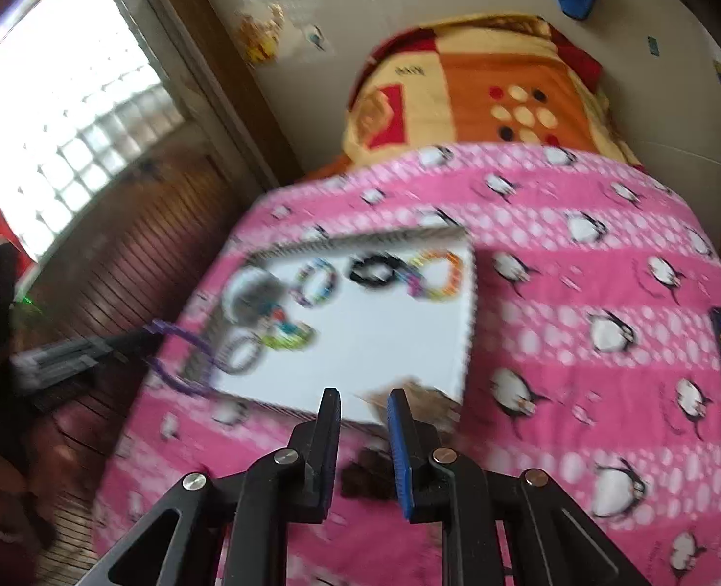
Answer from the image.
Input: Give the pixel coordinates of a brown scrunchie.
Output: 364,476
